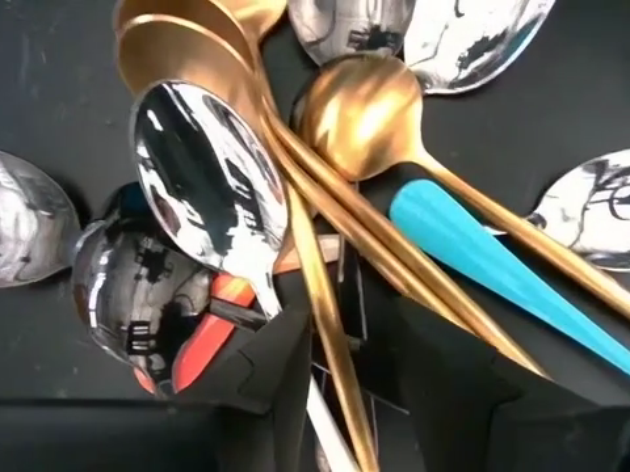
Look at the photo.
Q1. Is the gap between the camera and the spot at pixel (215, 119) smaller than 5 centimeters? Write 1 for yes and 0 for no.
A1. 0

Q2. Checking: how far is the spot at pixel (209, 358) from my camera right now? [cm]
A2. 10.4

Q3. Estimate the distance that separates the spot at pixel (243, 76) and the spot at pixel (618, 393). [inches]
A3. 4.9

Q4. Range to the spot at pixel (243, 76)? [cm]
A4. 10.2

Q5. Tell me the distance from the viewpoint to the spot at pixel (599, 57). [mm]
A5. 128

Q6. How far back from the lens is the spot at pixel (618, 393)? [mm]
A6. 110

